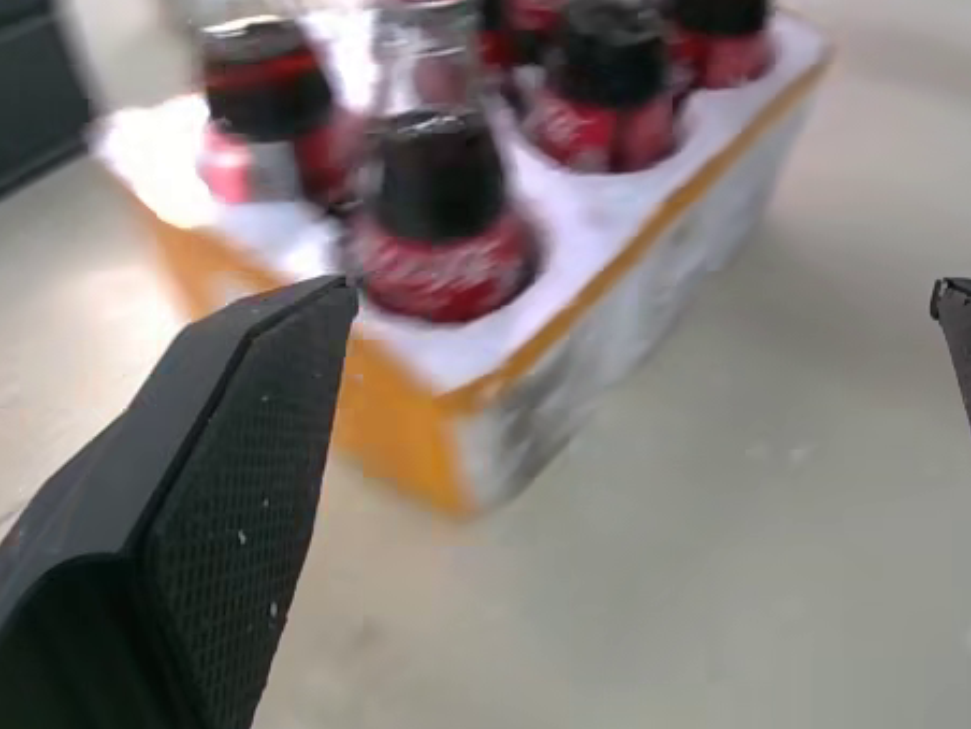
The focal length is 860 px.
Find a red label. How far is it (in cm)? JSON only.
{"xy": [462, 280], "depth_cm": 25.2}
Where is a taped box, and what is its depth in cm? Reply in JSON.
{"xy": [456, 413], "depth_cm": 24.1}
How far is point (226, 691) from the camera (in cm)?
6.6
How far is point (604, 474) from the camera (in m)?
0.314
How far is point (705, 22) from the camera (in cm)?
33.5
